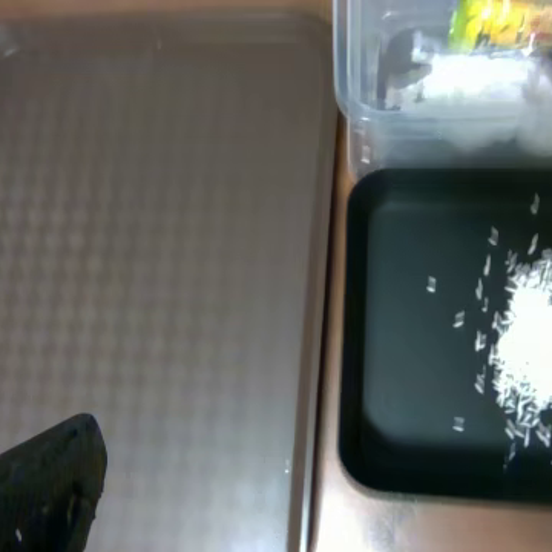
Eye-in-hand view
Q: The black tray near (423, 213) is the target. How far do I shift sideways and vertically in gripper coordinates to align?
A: Right 2.1in / down 1.1in
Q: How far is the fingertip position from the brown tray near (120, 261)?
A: 11.8in
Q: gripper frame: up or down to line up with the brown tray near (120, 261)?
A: Down
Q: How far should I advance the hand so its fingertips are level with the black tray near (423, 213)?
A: 9.5in
